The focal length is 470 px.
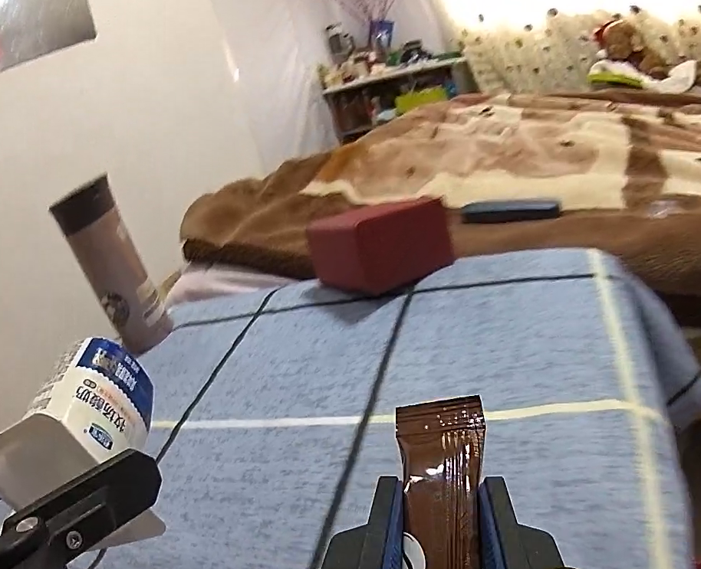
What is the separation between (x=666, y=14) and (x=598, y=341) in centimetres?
251.3

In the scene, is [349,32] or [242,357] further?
[349,32]

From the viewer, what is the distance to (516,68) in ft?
7.370

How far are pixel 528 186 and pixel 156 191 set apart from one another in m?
1.203

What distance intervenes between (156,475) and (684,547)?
207mm

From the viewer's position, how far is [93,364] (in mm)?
153

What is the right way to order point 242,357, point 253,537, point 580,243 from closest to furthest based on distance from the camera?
point 253,537 → point 242,357 → point 580,243

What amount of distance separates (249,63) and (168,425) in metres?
1.901

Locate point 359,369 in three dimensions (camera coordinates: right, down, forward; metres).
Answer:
(0.006, 0.060, 0.332)

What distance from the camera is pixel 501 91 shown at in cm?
230.5

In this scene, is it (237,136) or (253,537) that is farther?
(237,136)

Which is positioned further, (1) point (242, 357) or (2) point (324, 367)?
(1) point (242, 357)

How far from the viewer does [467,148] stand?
958 millimetres

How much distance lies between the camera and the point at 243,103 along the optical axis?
1850 millimetres

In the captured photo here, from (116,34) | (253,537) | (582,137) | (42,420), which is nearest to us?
(42,420)

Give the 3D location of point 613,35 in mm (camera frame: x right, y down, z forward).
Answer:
(1222, -1348, 1899)

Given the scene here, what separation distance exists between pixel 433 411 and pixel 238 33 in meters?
2.091

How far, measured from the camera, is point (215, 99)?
1714 mm

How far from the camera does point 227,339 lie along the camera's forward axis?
448 millimetres

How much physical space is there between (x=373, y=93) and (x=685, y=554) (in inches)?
100.37

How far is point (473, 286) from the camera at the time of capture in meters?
0.383

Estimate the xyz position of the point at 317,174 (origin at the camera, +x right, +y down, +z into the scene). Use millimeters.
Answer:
(-74, -232, 975)

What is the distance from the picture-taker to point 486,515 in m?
0.092
